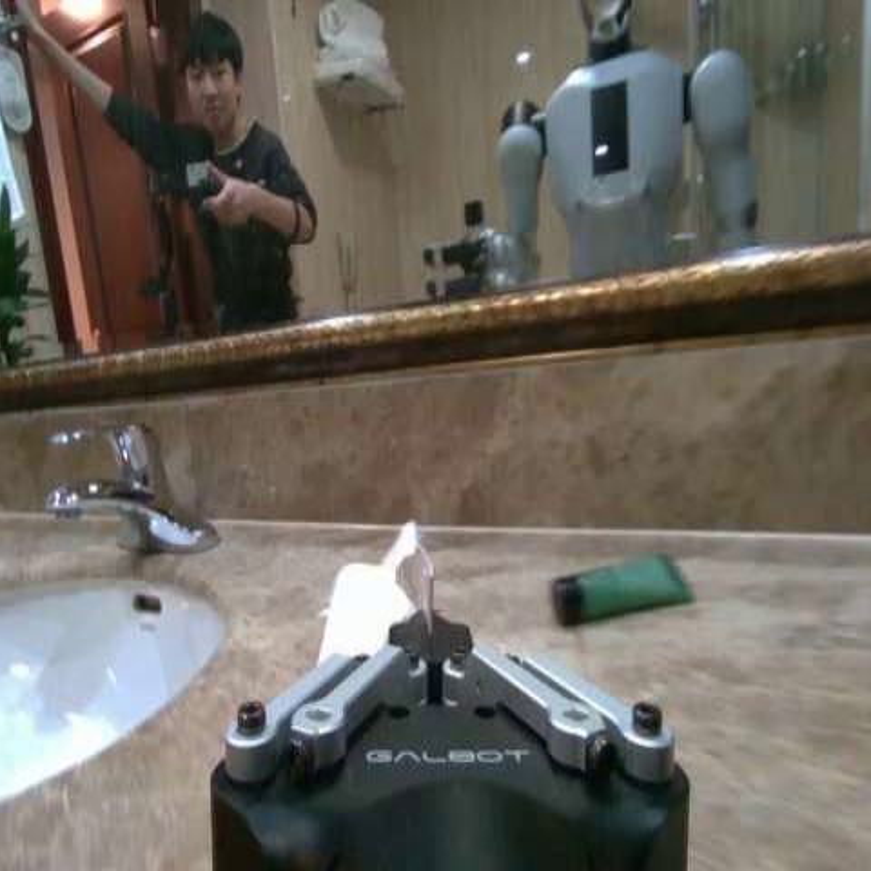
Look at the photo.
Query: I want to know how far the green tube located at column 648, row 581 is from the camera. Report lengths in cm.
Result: The camera is 42.7 cm from the green tube located at column 648, row 581.
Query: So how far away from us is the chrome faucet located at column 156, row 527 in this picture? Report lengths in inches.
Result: Depth: 26.5 in.
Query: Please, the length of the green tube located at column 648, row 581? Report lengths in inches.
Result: Maybe 3.8 in.
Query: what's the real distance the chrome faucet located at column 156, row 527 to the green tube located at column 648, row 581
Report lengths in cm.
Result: Roughly 51.8 cm.
